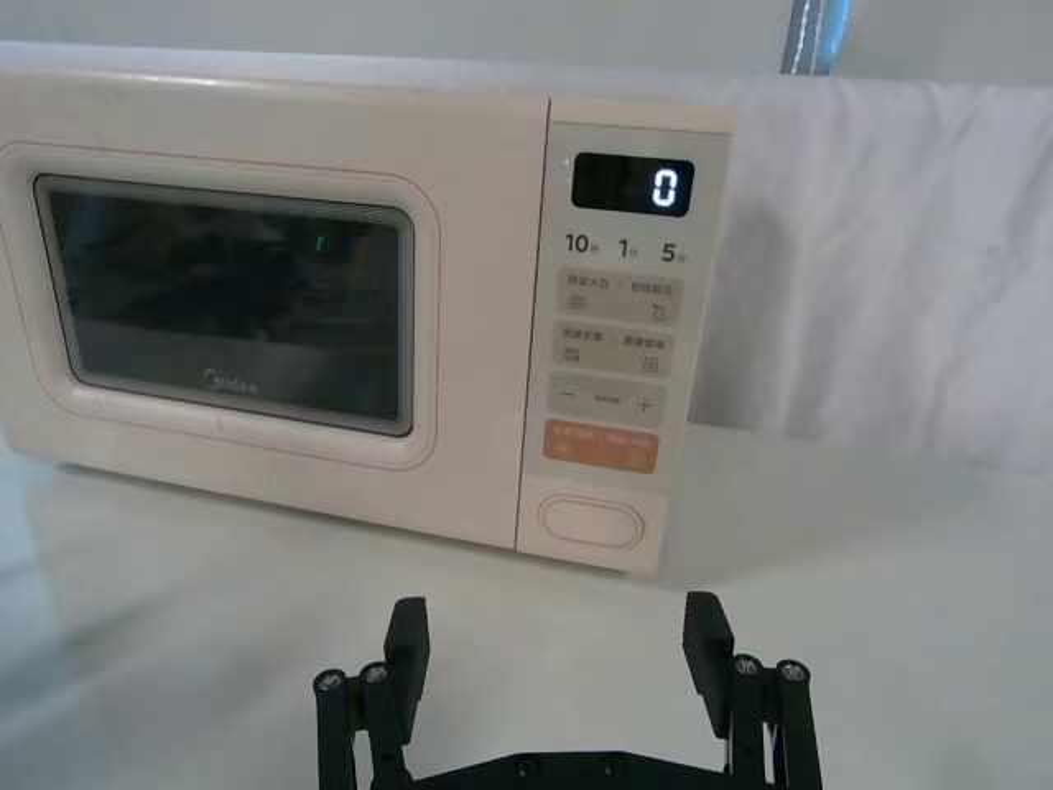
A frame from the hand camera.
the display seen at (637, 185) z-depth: 287 millimetres
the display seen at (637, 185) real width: 23 millimetres
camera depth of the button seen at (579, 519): 355 millimetres
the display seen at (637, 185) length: 52 millimetres
